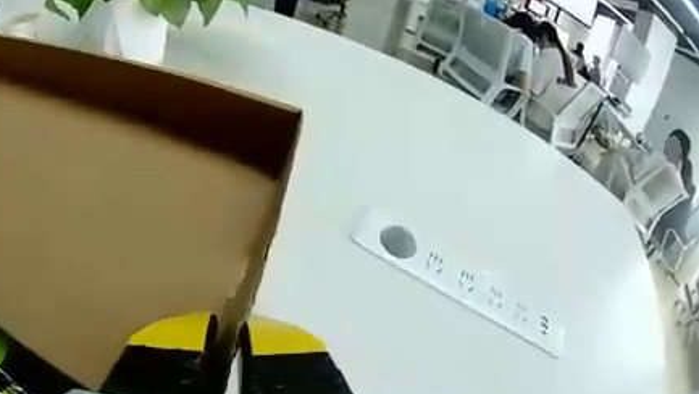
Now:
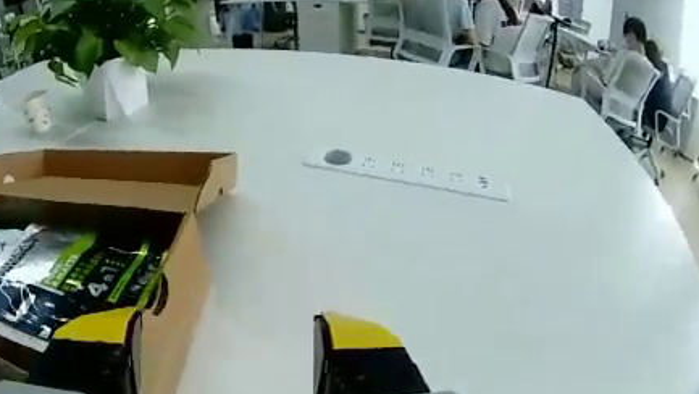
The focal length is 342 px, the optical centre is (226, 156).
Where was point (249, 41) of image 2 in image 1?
[292, 5]
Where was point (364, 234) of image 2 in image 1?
out of view
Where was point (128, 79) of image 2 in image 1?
[141, 27]
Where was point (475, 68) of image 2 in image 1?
[516, 115]
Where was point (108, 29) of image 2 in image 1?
out of view
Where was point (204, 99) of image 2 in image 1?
[234, 76]
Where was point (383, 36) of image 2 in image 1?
[433, 45]
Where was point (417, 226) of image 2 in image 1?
[466, 388]
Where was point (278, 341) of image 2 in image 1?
out of view
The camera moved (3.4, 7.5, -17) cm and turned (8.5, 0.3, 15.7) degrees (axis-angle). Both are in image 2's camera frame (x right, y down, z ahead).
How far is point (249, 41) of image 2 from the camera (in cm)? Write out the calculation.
Same point in image 1: (292, 5)
Lens distortion: too large to triangulate
Estimated depth ≈ 400.8 cm
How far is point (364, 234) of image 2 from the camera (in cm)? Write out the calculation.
Same point in image 1: out of view, so can't triangulate
Estimated depth ≈ 32.4 cm
